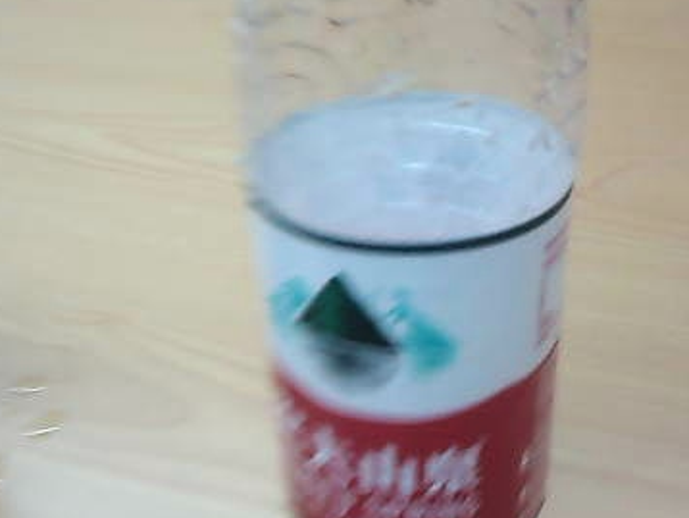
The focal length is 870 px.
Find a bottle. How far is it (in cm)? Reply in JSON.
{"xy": [449, 164], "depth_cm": 13.8}
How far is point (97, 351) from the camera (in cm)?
33.3
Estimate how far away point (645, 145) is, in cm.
44.3
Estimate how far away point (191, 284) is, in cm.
36.6
